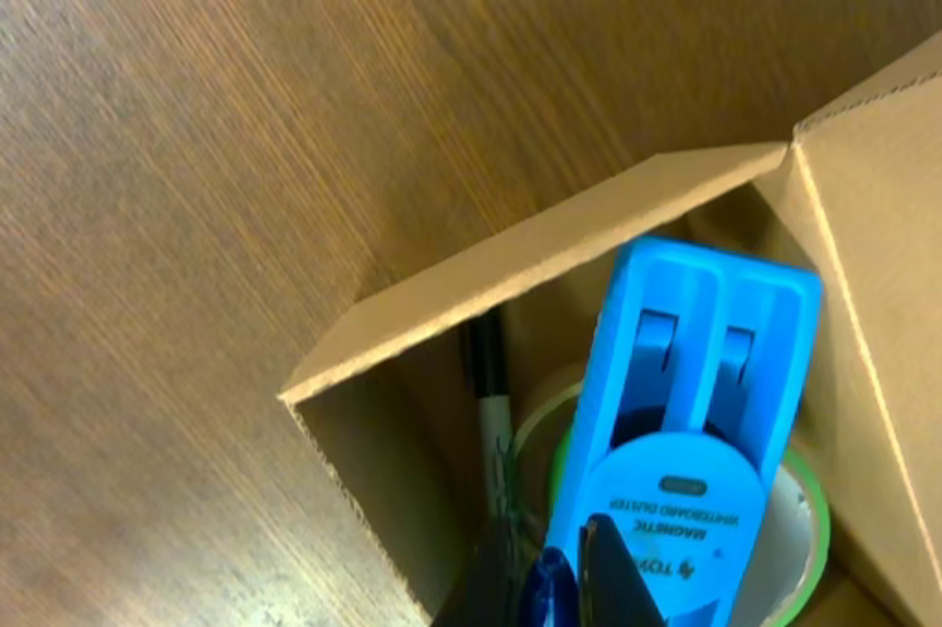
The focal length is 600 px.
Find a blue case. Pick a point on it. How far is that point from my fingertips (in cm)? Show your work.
Where the fingertips would meet: at (550, 545), depth ~ 9.5 cm
Blue case: at (708, 319), depth ~ 14.9 cm
Ahead = object depth - fingertip depth = 14.9 - 9.5 = 5.4 cm
Right of the fingertips ~ 3.9 cm
Down from the fingertips ~ -3.7 cm
Straight-line distance = sqrt(ahead**2 + right**2 + down**2) = sqrt(5.4**2 + 3.9**2 + (-3.7)**2) = 7.6 cm
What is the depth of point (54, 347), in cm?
22.3
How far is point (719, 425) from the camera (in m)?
0.165
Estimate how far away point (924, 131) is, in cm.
16.4
